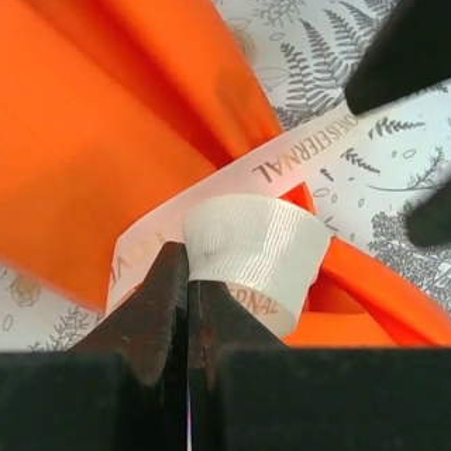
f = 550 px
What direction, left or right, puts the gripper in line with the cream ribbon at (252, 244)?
right
